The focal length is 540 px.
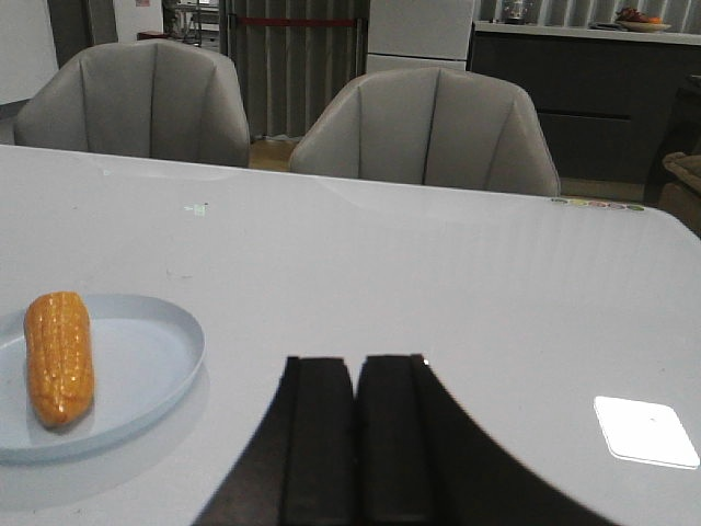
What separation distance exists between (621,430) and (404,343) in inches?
6.75

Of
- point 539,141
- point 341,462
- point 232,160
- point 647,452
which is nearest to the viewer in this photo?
point 341,462

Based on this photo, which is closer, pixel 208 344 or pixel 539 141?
pixel 208 344

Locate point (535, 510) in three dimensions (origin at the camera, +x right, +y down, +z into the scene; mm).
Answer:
(25, 35, 74)

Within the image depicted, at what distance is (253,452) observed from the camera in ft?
0.28

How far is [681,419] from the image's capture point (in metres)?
0.40

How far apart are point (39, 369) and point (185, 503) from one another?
0.444ft

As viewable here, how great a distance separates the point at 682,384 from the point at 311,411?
0.45 metres

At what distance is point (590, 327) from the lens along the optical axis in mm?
509

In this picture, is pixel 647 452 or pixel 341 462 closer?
pixel 341 462

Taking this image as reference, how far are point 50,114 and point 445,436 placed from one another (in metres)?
1.25

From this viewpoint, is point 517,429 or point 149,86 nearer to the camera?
point 517,429

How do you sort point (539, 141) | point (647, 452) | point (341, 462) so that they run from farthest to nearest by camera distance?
point (539, 141) → point (647, 452) → point (341, 462)

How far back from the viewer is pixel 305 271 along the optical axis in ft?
1.90

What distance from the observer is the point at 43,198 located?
28.56 inches

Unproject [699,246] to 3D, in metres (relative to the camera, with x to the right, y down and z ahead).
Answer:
(0.460, -0.006, 0.711)

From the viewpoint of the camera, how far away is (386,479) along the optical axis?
85 millimetres

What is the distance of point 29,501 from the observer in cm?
30.3

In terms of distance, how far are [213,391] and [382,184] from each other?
0.54 metres

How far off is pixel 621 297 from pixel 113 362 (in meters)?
0.49

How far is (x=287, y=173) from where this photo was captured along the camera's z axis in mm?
897

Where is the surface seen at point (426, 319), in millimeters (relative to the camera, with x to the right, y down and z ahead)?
(74, 64, 502)

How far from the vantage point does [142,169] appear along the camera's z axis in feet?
2.86
